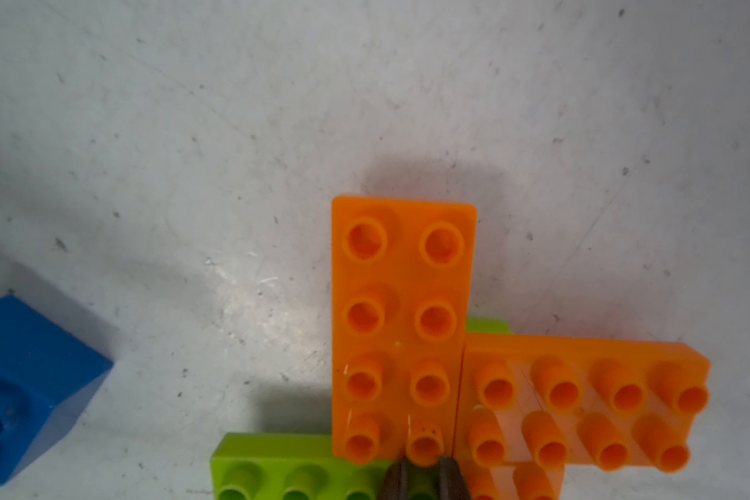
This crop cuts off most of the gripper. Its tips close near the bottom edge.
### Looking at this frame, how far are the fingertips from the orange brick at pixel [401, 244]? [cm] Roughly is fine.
6 centimetres

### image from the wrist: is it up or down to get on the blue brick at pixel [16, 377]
up

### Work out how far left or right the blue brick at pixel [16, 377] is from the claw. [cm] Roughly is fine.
10 centimetres to the left

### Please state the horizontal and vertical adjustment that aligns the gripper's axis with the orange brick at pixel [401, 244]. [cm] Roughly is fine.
1 centimetre to the left, 6 centimetres up

